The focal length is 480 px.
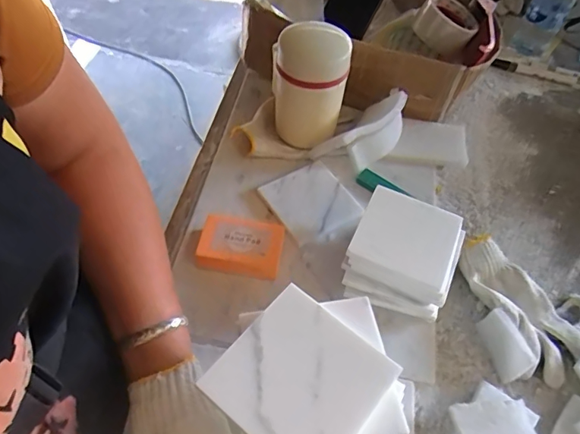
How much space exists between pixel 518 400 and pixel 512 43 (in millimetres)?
697

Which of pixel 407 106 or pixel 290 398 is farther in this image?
pixel 407 106

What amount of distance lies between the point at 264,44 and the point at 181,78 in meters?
1.27

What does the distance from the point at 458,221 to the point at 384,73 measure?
0.856ft

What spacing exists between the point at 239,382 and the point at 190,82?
5.595ft

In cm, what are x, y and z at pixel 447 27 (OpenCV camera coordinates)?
(21.5, -25.9, 65.1)

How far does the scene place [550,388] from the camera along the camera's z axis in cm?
50.5

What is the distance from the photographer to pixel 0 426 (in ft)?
0.85

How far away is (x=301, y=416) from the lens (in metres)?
0.31

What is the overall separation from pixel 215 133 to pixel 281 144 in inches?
4.14

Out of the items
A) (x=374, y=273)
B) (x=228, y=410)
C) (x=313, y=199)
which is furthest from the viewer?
(x=313, y=199)

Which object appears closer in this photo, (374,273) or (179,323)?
(179,323)

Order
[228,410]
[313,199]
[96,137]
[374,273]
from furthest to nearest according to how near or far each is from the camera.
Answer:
[313,199], [374,273], [96,137], [228,410]

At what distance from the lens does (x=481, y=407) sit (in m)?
0.47

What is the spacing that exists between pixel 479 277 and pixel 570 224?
0.19 m

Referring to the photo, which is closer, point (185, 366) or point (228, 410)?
point (228, 410)

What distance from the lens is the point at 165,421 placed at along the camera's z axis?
360 millimetres

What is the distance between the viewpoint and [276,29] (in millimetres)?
664

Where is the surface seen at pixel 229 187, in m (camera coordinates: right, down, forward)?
(-0.080, -0.039, 0.629)

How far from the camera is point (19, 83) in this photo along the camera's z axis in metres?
0.28

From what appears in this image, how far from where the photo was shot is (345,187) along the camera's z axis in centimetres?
63.9

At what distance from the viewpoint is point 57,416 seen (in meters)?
0.32

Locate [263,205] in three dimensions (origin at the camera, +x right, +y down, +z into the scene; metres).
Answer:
(-0.035, -0.014, 0.616)
